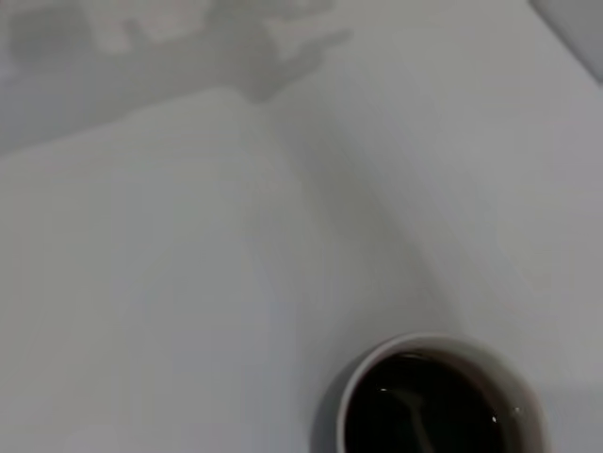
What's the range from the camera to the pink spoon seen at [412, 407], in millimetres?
276
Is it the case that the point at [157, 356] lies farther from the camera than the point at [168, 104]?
no
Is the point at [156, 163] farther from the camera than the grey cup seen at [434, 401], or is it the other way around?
point at [156, 163]
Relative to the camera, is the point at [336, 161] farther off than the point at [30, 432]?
yes
